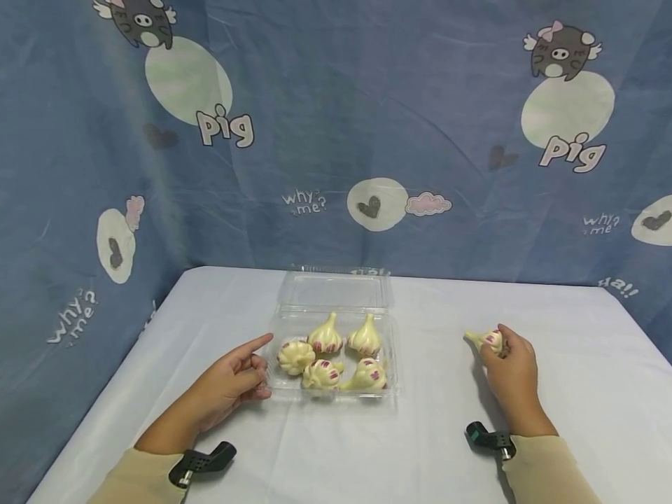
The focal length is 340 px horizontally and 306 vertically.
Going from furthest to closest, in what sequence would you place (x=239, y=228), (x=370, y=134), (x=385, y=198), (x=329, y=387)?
(x=239, y=228) → (x=385, y=198) → (x=370, y=134) → (x=329, y=387)

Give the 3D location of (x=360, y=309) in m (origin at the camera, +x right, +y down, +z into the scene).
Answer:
(0.052, 0.130, 0.688)

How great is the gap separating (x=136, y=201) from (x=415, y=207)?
1.708 ft

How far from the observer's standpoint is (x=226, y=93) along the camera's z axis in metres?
0.561

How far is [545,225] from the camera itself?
0.664 m

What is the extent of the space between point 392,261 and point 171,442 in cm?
52.7

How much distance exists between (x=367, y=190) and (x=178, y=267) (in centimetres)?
46.3

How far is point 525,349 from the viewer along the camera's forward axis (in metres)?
0.524

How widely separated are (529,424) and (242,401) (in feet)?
1.335

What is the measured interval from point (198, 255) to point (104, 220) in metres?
0.268

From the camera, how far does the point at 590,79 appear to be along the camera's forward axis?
0.474 metres

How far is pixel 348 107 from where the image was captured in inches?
22.08

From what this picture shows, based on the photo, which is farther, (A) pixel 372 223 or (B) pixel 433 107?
(A) pixel 372 223

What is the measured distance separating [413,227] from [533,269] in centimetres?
30.4

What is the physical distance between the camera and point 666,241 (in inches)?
25.29

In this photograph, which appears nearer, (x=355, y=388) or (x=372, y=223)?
(x=355, y=388)

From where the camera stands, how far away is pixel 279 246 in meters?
0.756

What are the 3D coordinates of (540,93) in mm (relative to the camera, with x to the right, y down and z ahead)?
(328, -283, 516)

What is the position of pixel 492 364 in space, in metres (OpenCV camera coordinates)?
(0.253, 0.202, 0.527)

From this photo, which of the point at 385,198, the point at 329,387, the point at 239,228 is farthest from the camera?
the point at 239,228

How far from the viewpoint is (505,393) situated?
0.480 meters

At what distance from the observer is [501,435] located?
46.3 centimetres

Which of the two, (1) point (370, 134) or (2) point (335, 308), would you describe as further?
(2) point (335, 308)
